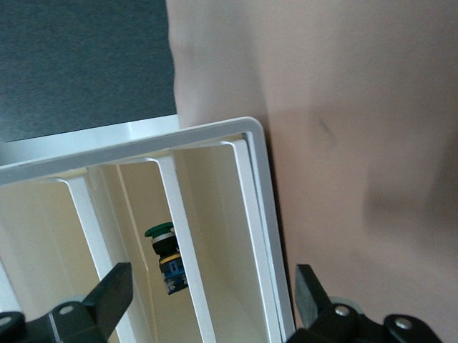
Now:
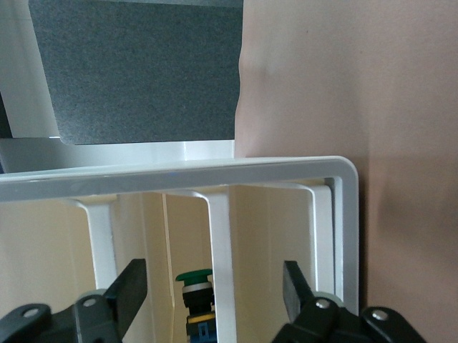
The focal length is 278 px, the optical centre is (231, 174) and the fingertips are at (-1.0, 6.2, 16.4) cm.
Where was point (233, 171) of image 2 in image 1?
[174, 137]
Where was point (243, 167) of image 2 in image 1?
[182, 133]
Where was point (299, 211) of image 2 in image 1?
[228, 163]
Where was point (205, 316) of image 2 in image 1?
[173, 256]
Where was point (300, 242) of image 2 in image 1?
[233, 190]
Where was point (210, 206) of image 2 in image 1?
[160, 166]
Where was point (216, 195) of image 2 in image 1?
[163, 157]
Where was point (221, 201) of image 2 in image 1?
[168, 161]
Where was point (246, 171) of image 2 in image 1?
[182, 137]
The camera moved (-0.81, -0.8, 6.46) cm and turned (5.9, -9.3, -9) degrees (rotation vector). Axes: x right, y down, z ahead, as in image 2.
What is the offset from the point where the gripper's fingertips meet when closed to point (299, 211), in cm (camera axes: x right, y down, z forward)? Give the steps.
Match in image 1: (228, 163)
Lens distortion: small
With the camera's turn undone = (228, 163) rotated by (-5.9, 9.3, 9) degrees = (273, 195)
Shift in x = 273 - 299 = -26 px
Pixels from centre = 273 - 231 = 42 px
Depth = (focal length × move right - pixels from centre × move ahead) / shift = (278 × (-0.81) - 42 × 6.46) / (-26) = (-225.18 - 271.32) / (-26) = -496.5 / (-26) = 19.1 cm
Right of the camera = (x - centre x) × depth / focal length = (299 - 231) × 19.1 / 278 = 4.7 cm
Down from the camera = (y - centre y) × depth / focal length = (211 - 174) × 19.1 / 278 = 2.5 cm
Offset = (right, down, depth) - fingertips = (4.7, 2.5, 19.1) - (-1.0, 6.2, 16.4) = (5.7, -3.7, 2.7) cm
Between the fingers? no
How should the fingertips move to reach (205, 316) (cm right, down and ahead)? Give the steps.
Match in image 1: (173, 256)
Lens distortion: small
With the camera's turn undone = (173, 256) rotated by (-5.9, 9.3, 9) degrees = (203, 279)
Shift in y = 279 - 316 = -37 px
Pixels from centre = 279 - 174 = 105 px
Depth = (focal length × move down - pixels from centre × move ahead) / shift = (278 × (-0.8) - 105 × 6.46) / (-37) = (-222.4 - 678.3) / (-37) = -900.7 / (-37) = 24.3 cm
Right of the camera ≈ -2.2 cm
Down from the camera ≈ 12.6 cm
Offset = (right, down, depth) - fingertips = (-2.2, 12.6, 24.3) - (-1.0, 6.2, 16.4) = (-1.2, 6.4, 7.9) cm
Between the fingers? no
